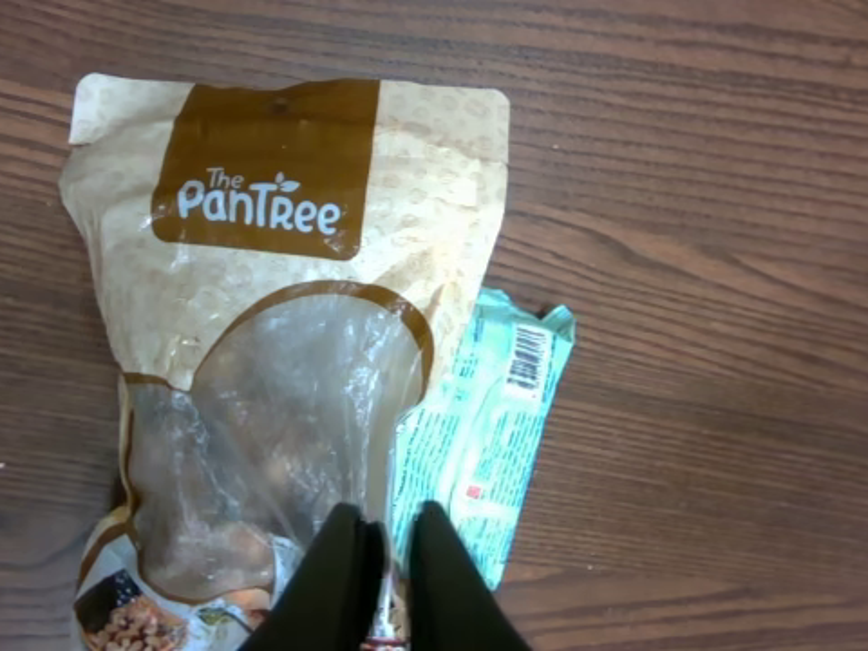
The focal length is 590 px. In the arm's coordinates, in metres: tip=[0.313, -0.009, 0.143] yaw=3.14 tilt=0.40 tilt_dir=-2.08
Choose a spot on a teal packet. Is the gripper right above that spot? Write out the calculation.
Teal packet: at (489, 434)
Going straight down, the gripper lands at: (308, 399)
Gap right in the image ≈ 0.075 m
Gap up in the image ≈ -0.024 m
Image right, in the arm's axes = (cos(yaw), sin(yaw)) = (cos(3.14), sin(3.14)) = (-1.000, 0.002)
Image up, in the arm's axes = (-sin(yaw), cos(yaw)) = (-0.002, -1.000)
Move = gap right · image right + gap up · image up = 0.075 · (-1.000, 0.002) + (-0.024) · (-0.002, -1.000) = (-0.075, 0.024) m
Target = tip + move = (0.313, -0.009) + (-0.075, 0.024) = (0.238, 0.015) m
Length of the move = √((-0.075)² + 0.024²) = 0.079 m
Lined up (within 0.02 m)? 0.079 ≥ 0.02, so no
